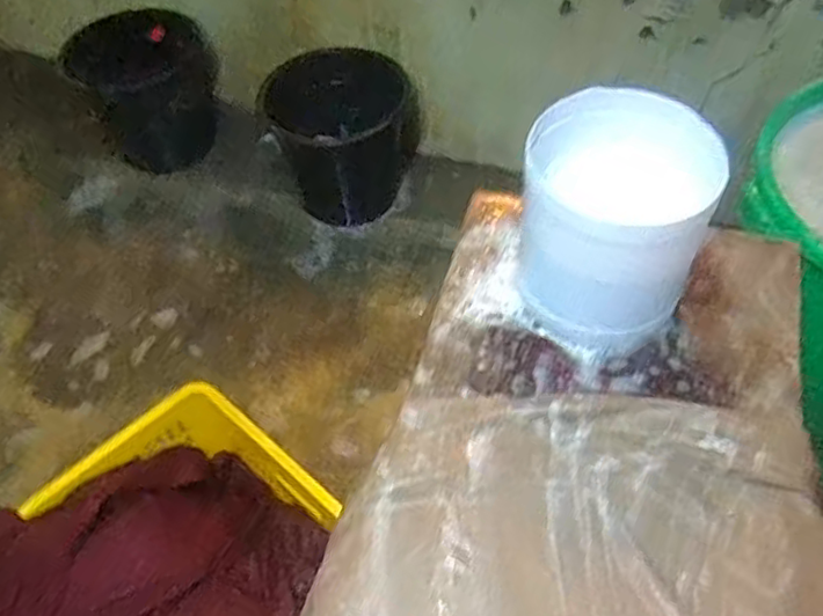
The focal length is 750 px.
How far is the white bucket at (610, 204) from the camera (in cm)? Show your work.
Endpoints: (621, 86), (621, 352)
True span ~ 22.7 cm
Span in the image = 352 - 86 = 266 px
Depth = focal length * true span / span in the image = 750 * 22.7 / 266 = 64.0 cm
